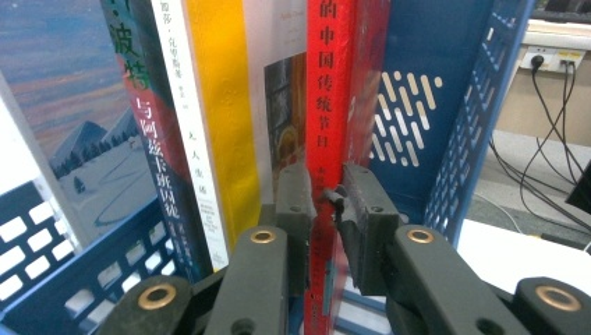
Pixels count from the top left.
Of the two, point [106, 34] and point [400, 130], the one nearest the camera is point [106, 34].
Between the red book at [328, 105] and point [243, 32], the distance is 7.8 cm.
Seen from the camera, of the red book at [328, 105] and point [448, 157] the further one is point [448, 157].
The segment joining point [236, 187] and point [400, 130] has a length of 17.2 cm.
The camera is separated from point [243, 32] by 14.7 cm.
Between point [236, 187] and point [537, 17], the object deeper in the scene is point [537, 17].
